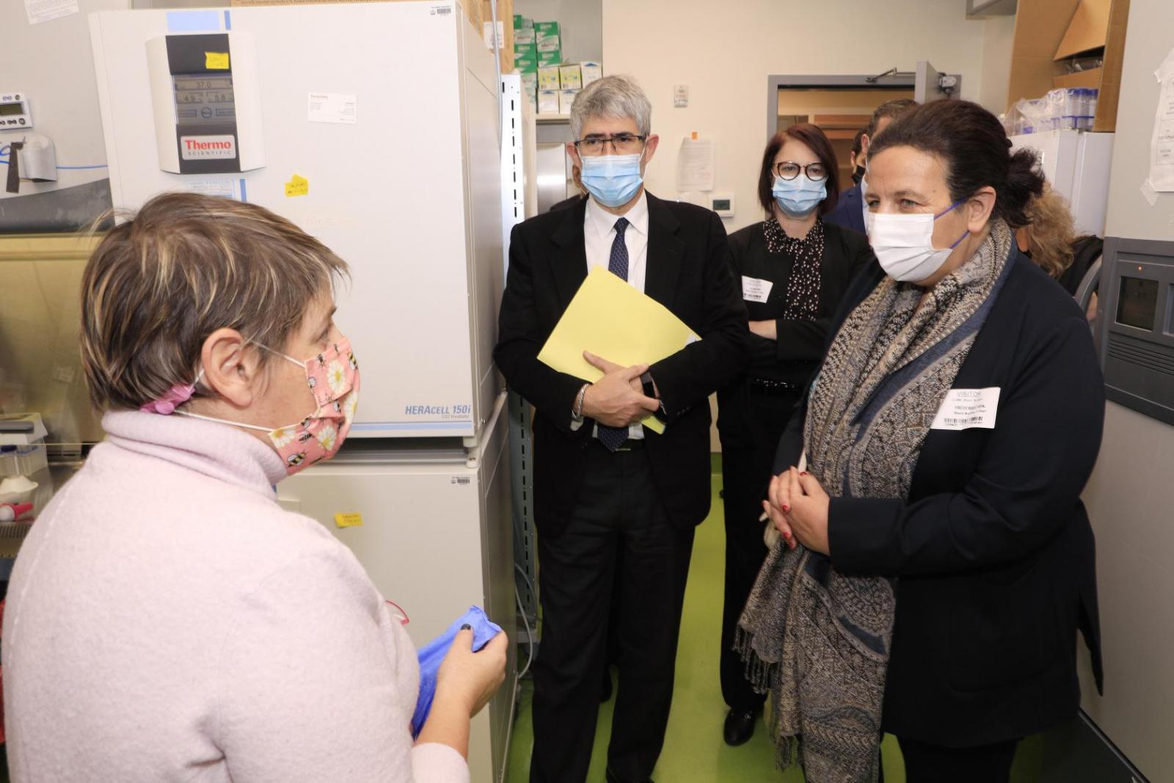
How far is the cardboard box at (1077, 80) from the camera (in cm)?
270.3
